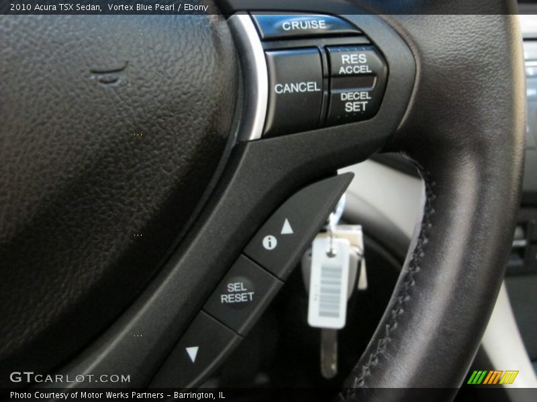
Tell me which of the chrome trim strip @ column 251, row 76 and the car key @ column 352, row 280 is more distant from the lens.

car key

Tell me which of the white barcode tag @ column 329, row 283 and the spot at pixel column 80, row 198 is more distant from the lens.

white barcode tag @ column 329, row 283

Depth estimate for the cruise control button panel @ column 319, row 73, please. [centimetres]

31.8

